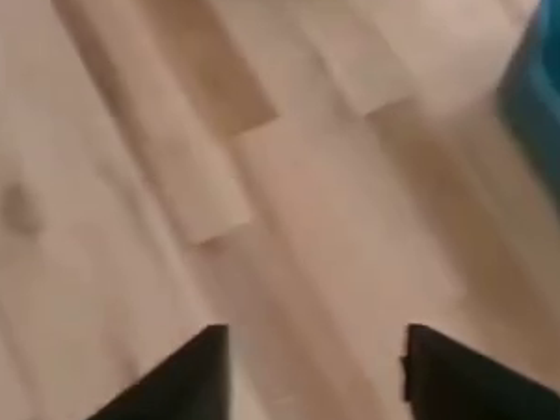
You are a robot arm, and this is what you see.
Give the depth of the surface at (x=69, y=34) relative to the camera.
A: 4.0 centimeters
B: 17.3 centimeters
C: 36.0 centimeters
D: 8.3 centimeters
C
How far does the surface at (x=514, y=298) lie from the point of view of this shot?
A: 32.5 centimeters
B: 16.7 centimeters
A
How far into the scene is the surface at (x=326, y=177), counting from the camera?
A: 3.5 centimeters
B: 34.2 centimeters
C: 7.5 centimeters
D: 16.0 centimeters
B
